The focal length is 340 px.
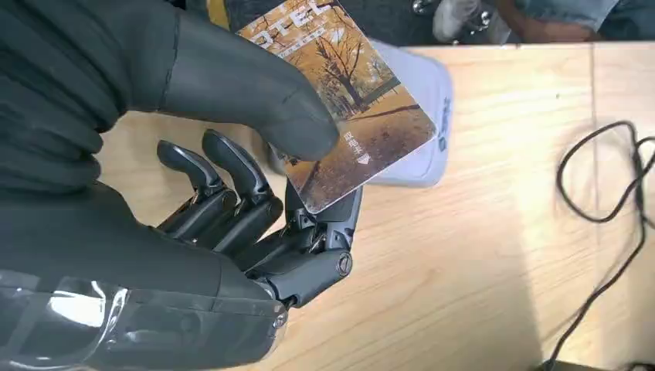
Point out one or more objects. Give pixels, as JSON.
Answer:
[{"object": "hotel card", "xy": [347, 107]}, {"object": "sensor", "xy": [425, 83]}]

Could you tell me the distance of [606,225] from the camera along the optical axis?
37.6cm

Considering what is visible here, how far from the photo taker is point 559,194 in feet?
1.095

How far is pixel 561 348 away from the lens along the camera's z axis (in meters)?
0.350

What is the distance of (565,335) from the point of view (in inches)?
13.90
